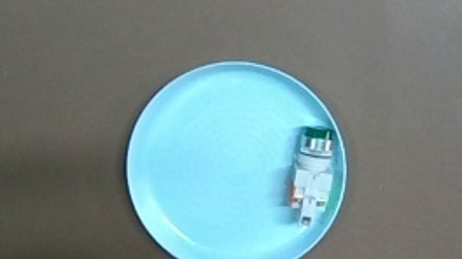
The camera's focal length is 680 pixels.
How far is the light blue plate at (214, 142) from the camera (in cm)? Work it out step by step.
Real size ≈ 18.5 cm
Edge pixels: (126, 168), (345, 168)
Size in the image = 345 - 126 = 219 px
Distance = focal length · real size / size in the image = 680 · 18.5 / 219 = 57.4 cm
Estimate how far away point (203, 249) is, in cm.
59.4
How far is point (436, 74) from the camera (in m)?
0.57
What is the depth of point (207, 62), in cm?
57.0
